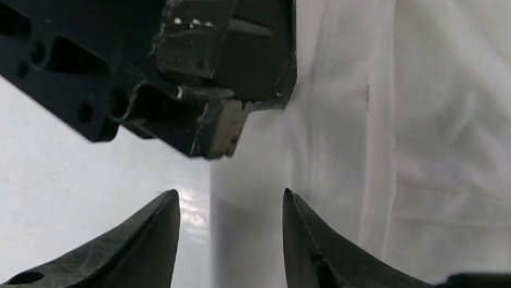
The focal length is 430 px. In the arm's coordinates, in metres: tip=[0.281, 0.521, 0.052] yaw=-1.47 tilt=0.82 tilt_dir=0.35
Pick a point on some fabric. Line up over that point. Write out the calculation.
Fabric: at (429, 130)
Spot straight below the gripper: (249, 190)
Gap right in the image ~ 0.068 m
Gap up in the image ~ 0.025 m
Image right, in the arm's axes = (cos(yaw), sin(yaw)) = (cos(-1.47), sin(-1.47)) = (0.101, -0.995)
Image up, in the arm's axes = (-sin(yaw), cos(yaw)) = (0.995, 0.101)
Move = gap right * image right + gap up * image up = 0.068 * (0.101, -0.995) + 0.025 * (0.995, 0.101) = (0.032, -0.065) m
Goal = tip + move = (0.281, 0.521) + (0.032, -0.065) = (0.313, 0.456) m
Length of the move = sqrt(0.032**2 + (-0.065)**2) = 0.072 m
Lined up before moving (within 0.02 m)? 0.072 >= 0.02, so no
